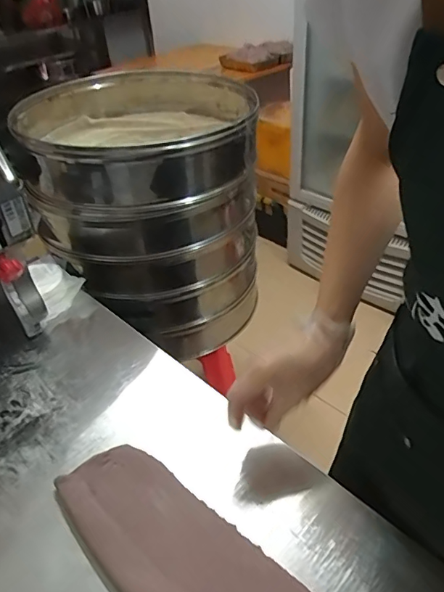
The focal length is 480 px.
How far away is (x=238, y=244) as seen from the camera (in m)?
1.048

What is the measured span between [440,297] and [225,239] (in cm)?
72.2

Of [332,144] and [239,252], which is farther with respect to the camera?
[332,144]

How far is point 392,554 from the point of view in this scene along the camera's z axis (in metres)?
0.462

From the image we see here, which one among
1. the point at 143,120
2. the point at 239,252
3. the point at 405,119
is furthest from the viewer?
the point at 143,120

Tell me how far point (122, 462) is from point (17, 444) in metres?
0.146

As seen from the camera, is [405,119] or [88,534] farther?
[88,534]

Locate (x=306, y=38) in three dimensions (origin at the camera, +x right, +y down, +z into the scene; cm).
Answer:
(28.3, -86.0, 157.7)

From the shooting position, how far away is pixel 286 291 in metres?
2.201

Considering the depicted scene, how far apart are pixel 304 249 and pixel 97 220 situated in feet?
4.066

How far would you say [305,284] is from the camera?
2235mm

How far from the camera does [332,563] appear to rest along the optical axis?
460mm

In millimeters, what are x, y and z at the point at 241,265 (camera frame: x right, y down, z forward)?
(46, -71, 1082)

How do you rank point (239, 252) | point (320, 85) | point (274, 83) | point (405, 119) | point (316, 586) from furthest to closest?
point (274, 83) → point (320, 85) → point (239, 252) → point (316, 586) → point (405, 119)

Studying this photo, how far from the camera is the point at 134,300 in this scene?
100.8cm

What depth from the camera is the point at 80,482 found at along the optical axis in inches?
20.75

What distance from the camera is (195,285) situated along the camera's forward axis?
101.5cm

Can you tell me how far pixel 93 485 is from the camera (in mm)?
525

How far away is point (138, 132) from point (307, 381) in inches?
33.91

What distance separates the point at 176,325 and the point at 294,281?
126.2cm

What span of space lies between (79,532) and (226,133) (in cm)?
67.5

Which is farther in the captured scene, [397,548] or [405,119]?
[397,548]

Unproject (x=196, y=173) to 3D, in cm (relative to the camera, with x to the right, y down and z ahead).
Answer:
(-5.0, -23.9, 92.3)
